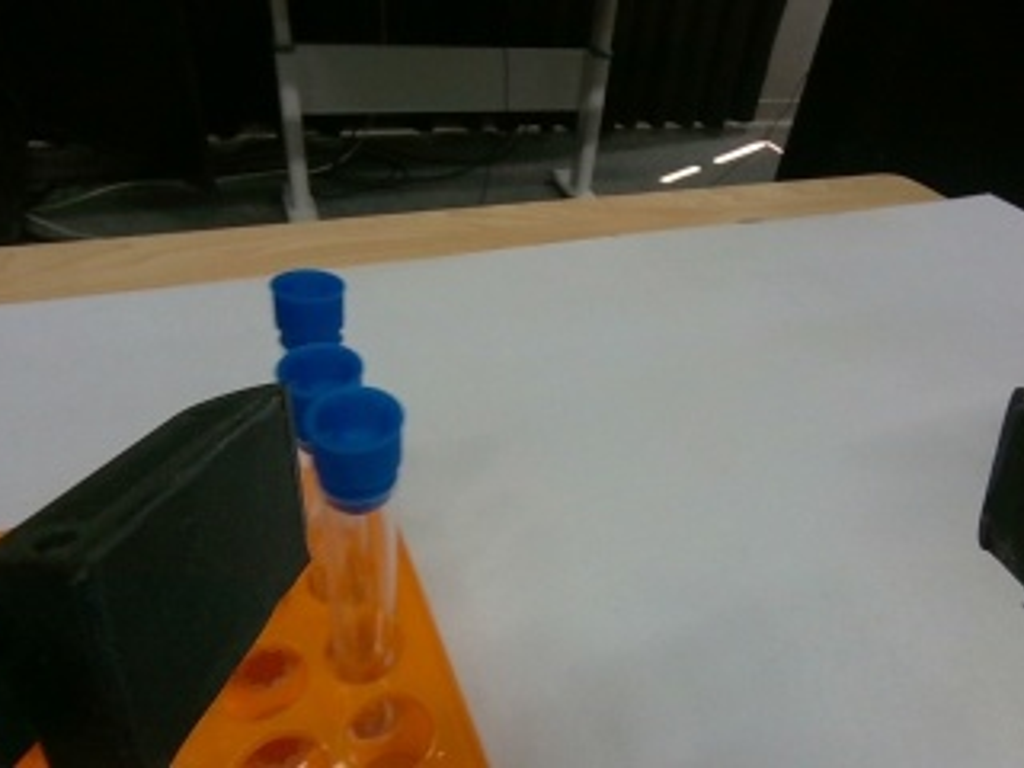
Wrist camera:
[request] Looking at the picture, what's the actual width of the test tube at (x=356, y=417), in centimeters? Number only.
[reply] 1.4
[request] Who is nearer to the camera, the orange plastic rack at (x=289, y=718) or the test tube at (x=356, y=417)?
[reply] test tube
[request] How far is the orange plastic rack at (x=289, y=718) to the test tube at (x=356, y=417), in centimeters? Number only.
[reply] 7.7
